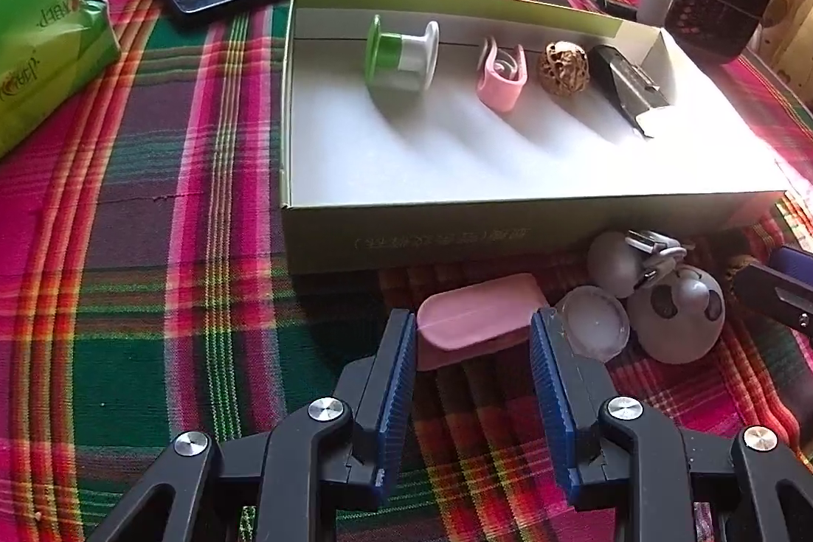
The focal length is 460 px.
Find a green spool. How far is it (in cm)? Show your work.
Position in the image: (400, 57)
Opposite edges: (366, 50), (436, 58)
Span in pixels = sqrt((436 - 366)^2 + (58 - 50)^2) = 70 px
Real span: about 3.2 cm
Distance = focal length * real span / span in pixels = 460 * 3.2 / 70 = 21.0 cm
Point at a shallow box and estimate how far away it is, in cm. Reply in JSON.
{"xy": [518, 233], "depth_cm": 15.7}
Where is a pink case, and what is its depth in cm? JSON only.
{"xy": [481, 321], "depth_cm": 13.0}
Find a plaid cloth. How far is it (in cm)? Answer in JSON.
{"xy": [105, 296], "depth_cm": 11.7}
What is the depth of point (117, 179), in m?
0.144
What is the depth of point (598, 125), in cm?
24.4
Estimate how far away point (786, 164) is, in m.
0.299
